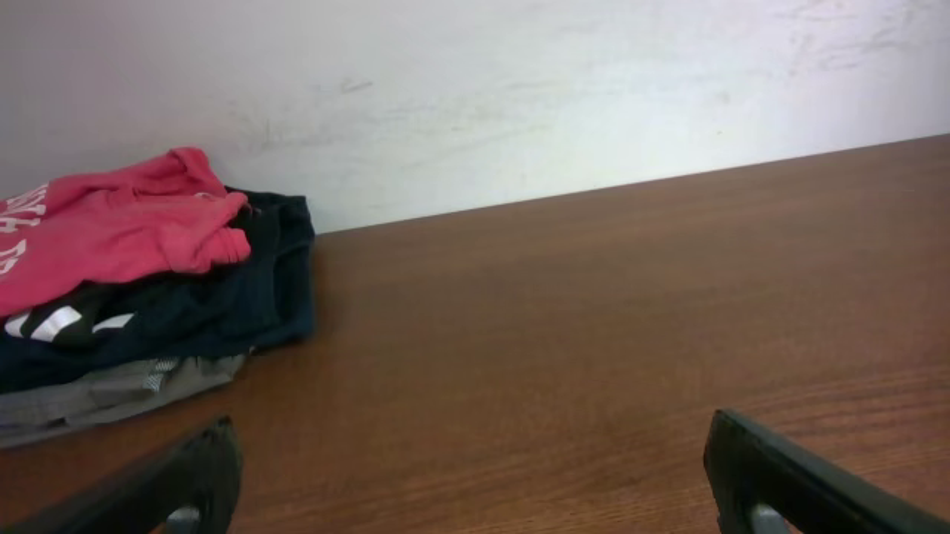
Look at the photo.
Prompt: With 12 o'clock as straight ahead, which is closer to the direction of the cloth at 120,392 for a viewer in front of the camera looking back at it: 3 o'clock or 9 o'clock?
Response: 3 o'clock

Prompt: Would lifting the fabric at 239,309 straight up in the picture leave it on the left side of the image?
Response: yes

